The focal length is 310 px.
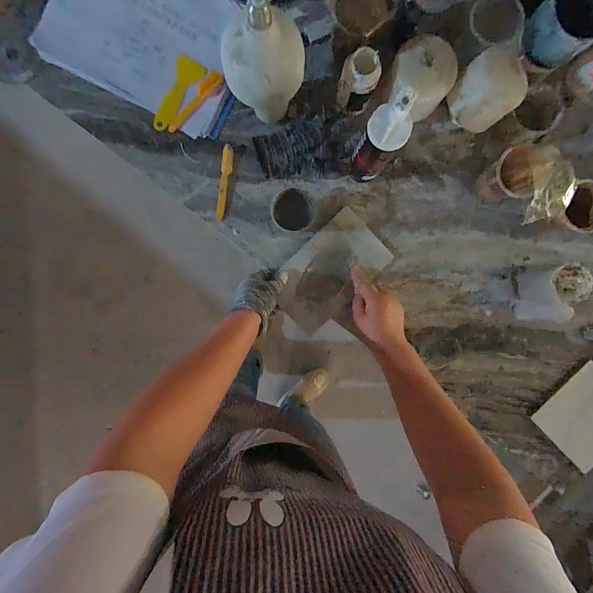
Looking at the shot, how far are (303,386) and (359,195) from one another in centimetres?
87.5

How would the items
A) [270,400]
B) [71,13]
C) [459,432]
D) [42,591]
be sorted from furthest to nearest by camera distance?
[270,400]
[71,13]
[459,432]
[42,591]

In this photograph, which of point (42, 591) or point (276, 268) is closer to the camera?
point (42, 591)

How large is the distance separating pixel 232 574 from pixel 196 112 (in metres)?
0.593

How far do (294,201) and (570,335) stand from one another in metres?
0.546

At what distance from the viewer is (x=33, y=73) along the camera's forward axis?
50.2 centimetres

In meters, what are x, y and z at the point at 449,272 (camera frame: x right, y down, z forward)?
(0.270, -0.043, 0.540)

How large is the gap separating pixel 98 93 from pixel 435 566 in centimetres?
75.7

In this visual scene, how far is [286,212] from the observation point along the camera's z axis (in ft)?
1.575

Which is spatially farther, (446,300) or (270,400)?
(270,400)

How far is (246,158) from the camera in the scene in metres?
0.520

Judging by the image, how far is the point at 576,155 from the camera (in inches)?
21.30

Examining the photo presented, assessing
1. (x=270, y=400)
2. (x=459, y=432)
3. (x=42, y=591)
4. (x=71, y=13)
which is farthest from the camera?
(x=270, y=400)

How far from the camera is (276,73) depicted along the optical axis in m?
0.396

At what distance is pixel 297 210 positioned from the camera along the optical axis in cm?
48.0

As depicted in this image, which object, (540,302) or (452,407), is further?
(540,302)

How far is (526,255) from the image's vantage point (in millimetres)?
540

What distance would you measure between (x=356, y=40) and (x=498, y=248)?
408 mm

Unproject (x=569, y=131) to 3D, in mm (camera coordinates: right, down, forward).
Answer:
(475, -287, 534)

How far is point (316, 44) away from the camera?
1.676 feet

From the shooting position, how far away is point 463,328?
0.554 metres

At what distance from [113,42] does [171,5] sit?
0.367 feet

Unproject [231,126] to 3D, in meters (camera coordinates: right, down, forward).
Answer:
(-0.108, -0.284, 0.514)
